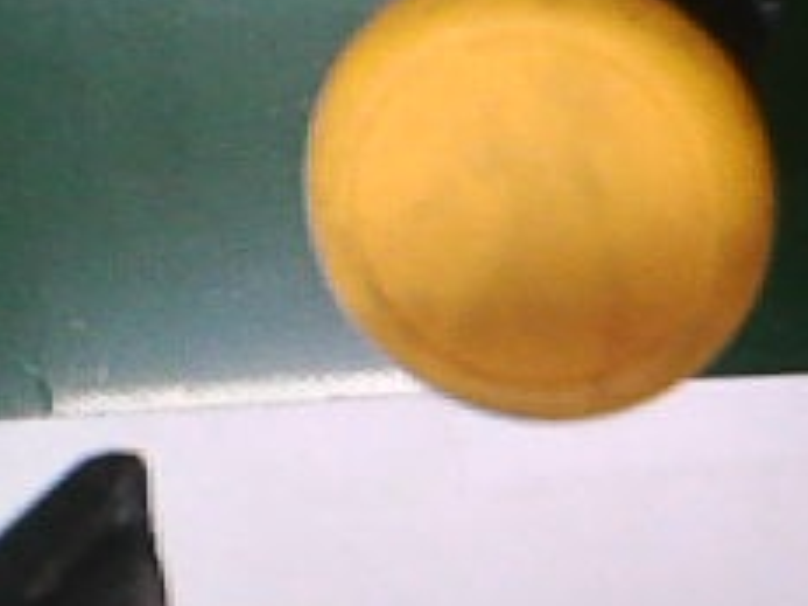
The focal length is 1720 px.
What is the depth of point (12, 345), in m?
0.231
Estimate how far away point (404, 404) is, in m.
0.304
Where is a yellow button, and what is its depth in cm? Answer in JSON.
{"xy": [536, 148], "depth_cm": 14.2}
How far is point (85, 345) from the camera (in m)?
0.229
